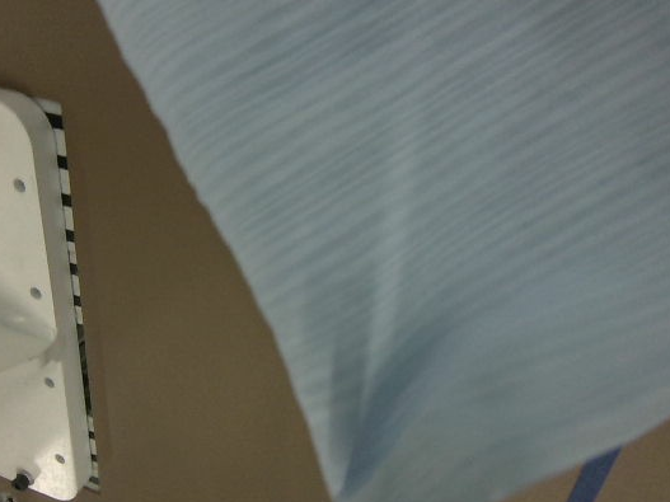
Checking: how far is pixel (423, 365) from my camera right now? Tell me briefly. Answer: Pixel (423, 365) sits about 220 mm away.
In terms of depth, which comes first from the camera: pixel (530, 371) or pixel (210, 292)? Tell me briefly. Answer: That's pixel (530, 371).
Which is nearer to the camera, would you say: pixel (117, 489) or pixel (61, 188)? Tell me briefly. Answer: Pixel (61, 188), I think.
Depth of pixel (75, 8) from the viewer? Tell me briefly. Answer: Looks like 231 mm.
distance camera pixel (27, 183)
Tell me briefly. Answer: Looks like 265 mm.
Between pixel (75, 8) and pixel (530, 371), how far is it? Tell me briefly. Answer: About 225 mm, straight-line.
